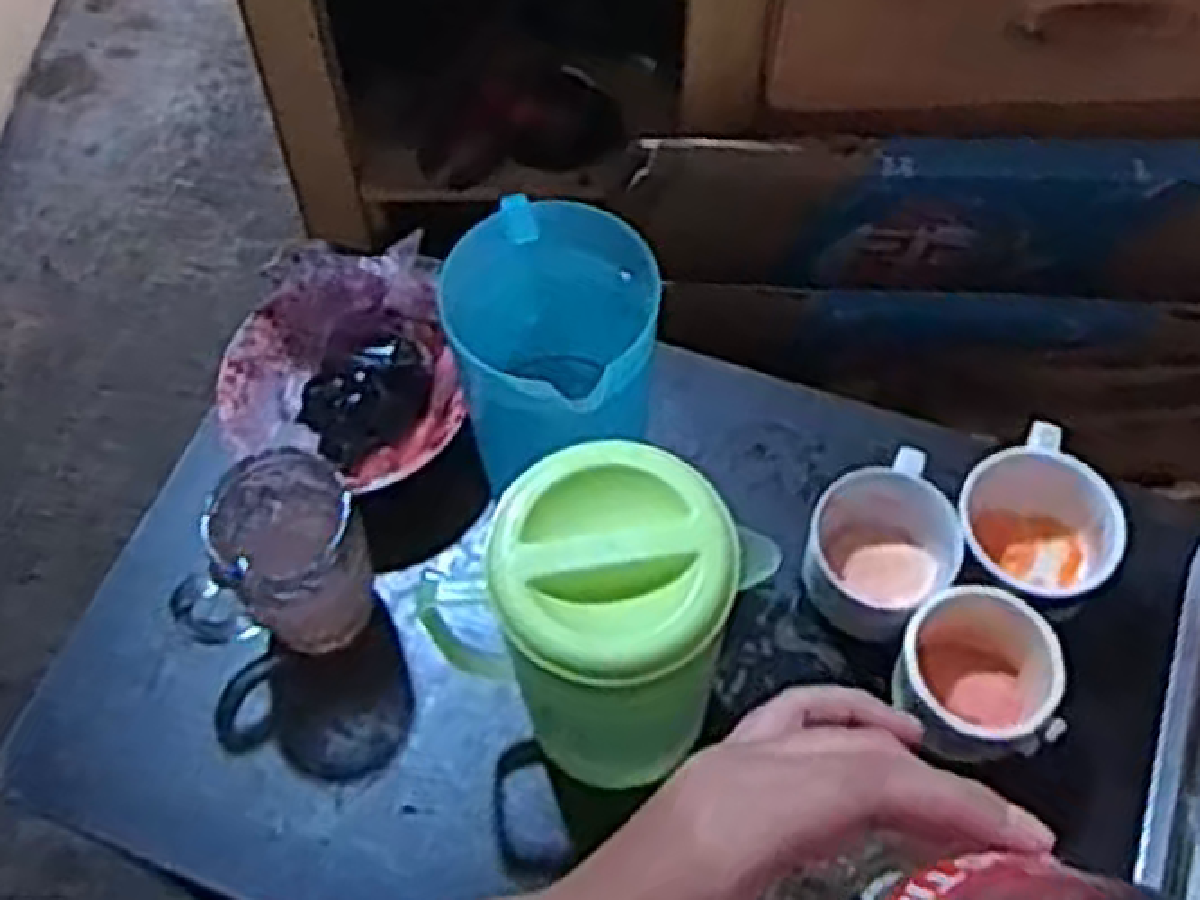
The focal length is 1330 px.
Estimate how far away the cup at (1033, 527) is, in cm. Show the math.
Edge pixels: (983, 458), (1102, 588)
Real size ≈ 9.9 cm
Size in the image = sqrt((1102 - 983)^2 + (588 - 458)^2) = 176 px
Distance from the camera = focal length * real size / size in the image = 1330 * 9.9 / 176 = 74.8 cm
